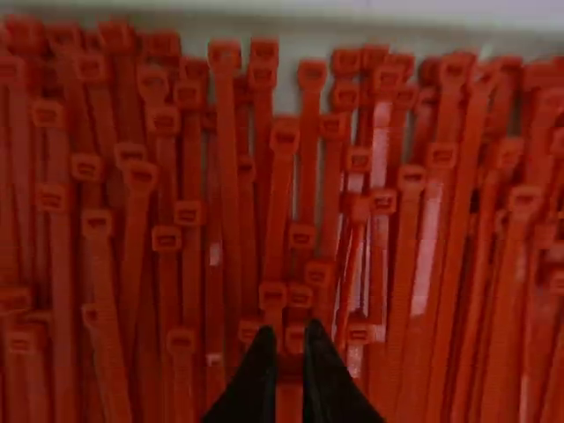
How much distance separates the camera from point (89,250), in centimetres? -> I'd estimate 11 centimetres.
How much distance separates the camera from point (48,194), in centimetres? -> I'd estimate 11 centimetres.
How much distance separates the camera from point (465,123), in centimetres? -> I'd estimate 11 centimetres.
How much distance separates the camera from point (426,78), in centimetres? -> I'd estimate 12 centimetres.
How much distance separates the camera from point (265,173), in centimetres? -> I'd estimate 12 centimetres.
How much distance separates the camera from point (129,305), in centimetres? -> I'd estimate 12 centimetres.
